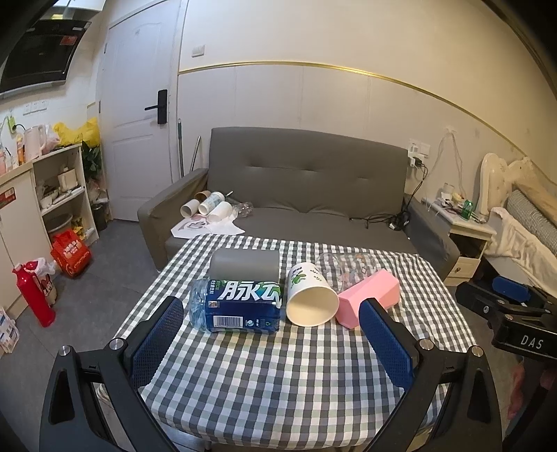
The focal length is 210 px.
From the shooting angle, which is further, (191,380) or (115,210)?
(115,210)

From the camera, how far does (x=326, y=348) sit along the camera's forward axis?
0.251 metres

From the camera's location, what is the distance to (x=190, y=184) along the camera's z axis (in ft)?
3.583

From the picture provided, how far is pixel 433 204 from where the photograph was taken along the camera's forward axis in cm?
105.2

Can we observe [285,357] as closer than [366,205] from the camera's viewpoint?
Yes

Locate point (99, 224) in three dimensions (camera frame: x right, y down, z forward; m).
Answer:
(-1.570, -0.127, 1.509)

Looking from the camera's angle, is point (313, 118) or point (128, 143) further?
point (128, 143)

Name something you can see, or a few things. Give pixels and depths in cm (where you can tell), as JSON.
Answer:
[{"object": "grey cup", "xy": [245, 264], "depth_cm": 30.3}, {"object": "blue-labelled water bottle", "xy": [237, 306]}, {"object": "clear cup", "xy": [345, 269]}, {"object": "grey sofa", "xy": [299, 195], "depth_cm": 116.2}, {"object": "checked tablecloth", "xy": [279, 376], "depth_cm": 21.6}, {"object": "pink faceted cup", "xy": [354, 299], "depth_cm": 26.6}]

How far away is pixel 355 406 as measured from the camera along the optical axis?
0.569 feet

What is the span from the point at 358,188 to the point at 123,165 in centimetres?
178.0

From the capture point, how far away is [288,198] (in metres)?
1.177

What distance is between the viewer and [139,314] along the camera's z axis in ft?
0.893

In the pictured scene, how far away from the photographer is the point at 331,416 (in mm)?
167

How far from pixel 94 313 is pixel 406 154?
1951mm

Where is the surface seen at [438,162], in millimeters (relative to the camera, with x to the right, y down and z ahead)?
(1120, -507, 1033)

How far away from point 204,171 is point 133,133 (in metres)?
0.772

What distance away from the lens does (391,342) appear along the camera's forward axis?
0.070 meters

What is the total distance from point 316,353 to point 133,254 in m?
1.447
